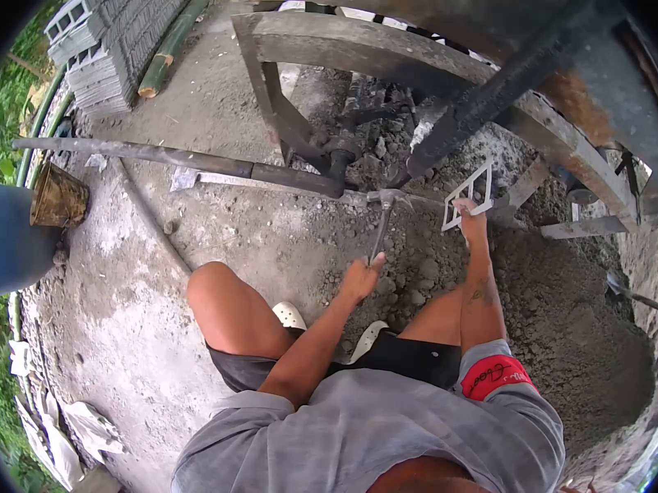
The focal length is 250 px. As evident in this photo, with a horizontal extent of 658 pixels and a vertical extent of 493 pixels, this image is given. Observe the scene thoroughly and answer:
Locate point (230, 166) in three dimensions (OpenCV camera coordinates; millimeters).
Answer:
(-230, -190, 541)

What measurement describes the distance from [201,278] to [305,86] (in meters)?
0.754

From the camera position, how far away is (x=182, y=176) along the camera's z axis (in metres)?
0.745

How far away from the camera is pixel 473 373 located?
283mm

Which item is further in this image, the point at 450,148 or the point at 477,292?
the point at 477,292

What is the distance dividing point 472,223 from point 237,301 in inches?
19.52

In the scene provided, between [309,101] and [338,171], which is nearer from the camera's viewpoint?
[338,171]

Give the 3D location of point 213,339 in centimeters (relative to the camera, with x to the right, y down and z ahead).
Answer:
(-20.4, 16.1, 38.8)

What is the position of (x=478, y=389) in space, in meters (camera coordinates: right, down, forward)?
(0.195, 0.183, 0.247)

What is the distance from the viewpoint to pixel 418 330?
0.505 meters

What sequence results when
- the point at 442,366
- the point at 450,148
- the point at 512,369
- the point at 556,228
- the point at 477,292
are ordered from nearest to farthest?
the point at 512,369 → the point at 450,148 → the point at 477,292 → the point at 442,366 → the point at 556,228

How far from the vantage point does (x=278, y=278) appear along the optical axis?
0.777 m

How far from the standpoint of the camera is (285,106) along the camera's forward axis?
444mm

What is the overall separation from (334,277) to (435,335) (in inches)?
14.98

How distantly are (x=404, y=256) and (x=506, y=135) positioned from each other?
2.491 feet

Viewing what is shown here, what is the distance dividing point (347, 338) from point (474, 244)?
480 millimetres

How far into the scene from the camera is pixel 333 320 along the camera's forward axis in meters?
0.447

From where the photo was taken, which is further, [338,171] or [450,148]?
[338,171]

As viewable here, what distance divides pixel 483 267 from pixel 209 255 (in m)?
0.775

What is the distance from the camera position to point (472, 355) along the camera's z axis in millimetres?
327

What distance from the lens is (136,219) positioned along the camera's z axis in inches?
29.32

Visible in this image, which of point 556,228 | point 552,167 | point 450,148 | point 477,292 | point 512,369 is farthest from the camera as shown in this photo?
point 556,228

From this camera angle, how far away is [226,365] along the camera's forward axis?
1.290 feet
